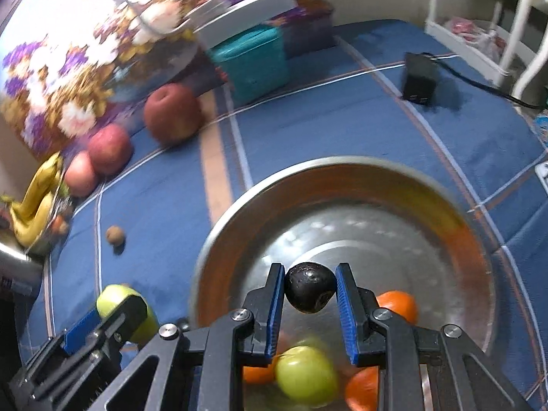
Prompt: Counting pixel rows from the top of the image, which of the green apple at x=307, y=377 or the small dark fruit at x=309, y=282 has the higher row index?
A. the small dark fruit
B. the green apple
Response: B. the green apple

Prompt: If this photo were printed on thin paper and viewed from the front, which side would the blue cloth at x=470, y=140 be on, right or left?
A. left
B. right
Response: B. right

